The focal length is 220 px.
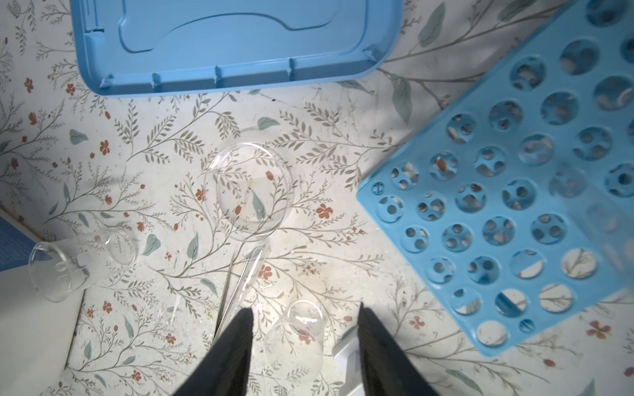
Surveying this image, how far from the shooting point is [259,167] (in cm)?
22.5

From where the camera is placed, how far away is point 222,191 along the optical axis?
0.238 meters

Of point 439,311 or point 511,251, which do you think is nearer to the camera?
point 511,251

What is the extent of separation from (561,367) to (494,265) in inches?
5.48

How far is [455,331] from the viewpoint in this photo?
0.645 ft

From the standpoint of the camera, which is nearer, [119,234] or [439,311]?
[439,311]

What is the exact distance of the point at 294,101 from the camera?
21.0 cm

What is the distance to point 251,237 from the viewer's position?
0.775 ft

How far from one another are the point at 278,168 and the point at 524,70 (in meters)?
0.183

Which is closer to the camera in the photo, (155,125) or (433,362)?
(433,362)

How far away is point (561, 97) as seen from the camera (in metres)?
0.121

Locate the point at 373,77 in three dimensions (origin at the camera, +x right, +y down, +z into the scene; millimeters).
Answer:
(58, -93, 191)

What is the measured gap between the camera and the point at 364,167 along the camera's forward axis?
20.1cm

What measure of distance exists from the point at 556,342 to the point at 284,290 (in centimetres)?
23.2

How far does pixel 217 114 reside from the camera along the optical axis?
0.758ft

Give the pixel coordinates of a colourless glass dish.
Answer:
[251,192]

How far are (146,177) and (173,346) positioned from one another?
0.659 ft

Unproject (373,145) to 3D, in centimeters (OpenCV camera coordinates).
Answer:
(6.0, -4.0, 19.7)
